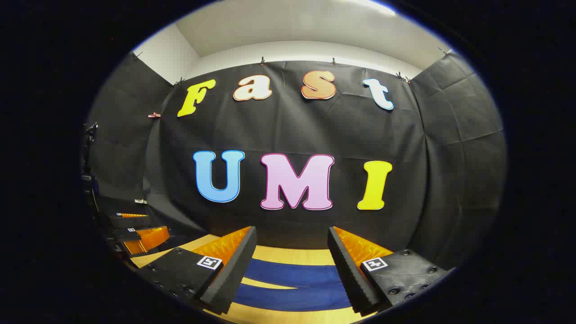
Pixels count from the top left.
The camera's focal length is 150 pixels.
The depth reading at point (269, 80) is seventy-five centimetres.
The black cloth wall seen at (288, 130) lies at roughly sixty-nine centimetres from the camera.
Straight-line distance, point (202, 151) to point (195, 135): fourteen centimetres.
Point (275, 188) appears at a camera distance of sixty-seven centimetres.
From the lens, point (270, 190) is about sixty-seven centimetres away.
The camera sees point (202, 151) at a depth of sixty-seven centimetres.
